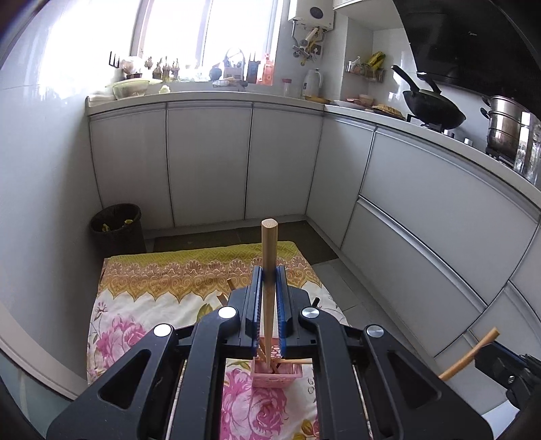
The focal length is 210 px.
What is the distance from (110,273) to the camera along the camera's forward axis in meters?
0.436

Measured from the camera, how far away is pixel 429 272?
0.556 meters

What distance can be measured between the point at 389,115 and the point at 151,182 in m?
1.326

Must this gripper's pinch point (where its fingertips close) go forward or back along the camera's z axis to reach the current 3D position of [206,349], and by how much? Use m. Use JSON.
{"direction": "back", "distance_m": 0.073}

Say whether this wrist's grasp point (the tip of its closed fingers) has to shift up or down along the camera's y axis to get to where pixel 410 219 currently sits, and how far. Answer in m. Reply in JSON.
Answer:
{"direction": "up", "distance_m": 0.040}

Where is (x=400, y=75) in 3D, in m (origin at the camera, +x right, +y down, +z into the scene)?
(0.484, -0.545, 0.519)

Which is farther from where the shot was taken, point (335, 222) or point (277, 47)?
point (277, 47)

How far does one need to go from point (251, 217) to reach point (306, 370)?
956 mm

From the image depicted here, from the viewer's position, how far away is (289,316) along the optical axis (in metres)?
0.077

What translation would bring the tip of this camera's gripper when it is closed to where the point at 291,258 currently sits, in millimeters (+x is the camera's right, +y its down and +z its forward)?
(63, 75, 488)

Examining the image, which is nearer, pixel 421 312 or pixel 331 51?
pixel 421 312

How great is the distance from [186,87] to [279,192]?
0.970m

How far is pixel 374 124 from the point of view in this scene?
28.28 inches

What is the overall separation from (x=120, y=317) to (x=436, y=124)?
1266 mm

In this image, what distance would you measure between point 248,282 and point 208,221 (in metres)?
0.683

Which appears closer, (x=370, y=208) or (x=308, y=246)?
(x=370, y=208)

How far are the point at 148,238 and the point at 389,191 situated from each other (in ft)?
3.985

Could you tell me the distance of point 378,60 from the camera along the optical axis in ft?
3.283

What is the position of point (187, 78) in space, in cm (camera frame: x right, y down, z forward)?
(-57.9, -99.7, 111.9)

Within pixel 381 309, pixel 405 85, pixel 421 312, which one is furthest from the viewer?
pixel 405 85

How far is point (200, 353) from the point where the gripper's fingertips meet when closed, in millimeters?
79

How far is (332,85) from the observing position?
1239 mm

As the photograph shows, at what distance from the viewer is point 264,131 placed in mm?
963

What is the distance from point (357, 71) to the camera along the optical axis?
1.059 meters

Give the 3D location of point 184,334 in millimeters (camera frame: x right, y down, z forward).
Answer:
(-35, 46, 70)

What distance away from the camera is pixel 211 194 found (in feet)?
3.414

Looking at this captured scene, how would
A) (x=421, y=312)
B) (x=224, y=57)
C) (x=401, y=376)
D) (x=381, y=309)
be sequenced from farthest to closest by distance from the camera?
(x=224, y=57), (x=381, y=309), (x=421, y=312), (x=401, y=376)
